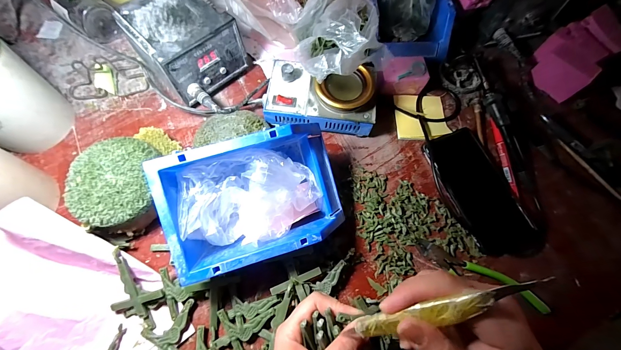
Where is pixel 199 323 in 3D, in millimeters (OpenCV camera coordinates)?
(-126, 169, 301)

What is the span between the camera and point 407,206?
0.355 meters

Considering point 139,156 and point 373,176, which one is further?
point 373,176

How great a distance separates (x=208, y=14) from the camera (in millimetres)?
351

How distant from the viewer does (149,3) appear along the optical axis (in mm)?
362

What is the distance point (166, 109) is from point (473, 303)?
1.423ft

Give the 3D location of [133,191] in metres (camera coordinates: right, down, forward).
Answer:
(-0.194, 0.018, 0.292)

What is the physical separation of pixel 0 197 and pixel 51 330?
14.7 cm

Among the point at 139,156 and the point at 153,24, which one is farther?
the point at 153,24

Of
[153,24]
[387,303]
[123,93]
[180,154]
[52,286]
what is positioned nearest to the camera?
[387,303]

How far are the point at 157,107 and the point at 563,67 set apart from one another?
61.6cm

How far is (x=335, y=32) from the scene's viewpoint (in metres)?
0.287

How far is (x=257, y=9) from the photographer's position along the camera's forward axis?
0.362 m

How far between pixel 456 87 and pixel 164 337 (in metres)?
0.515

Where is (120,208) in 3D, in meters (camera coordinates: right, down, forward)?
(-0.206, 0.036, 0.288)

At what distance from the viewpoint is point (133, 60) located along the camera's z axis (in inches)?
16.56

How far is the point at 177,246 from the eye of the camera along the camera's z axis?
25.2cm

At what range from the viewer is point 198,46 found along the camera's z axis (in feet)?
1.108

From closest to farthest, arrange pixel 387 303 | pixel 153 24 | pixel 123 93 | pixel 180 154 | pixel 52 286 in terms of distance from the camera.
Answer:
pixel 387 303, pixel 180 154, pixel 52 286, pixel 153 24, pixel 123 93

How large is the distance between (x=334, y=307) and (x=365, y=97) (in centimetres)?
24.7

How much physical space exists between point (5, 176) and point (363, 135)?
0.412 meters

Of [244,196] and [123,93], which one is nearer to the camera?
[244,196]

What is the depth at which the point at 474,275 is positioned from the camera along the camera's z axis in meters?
0.327
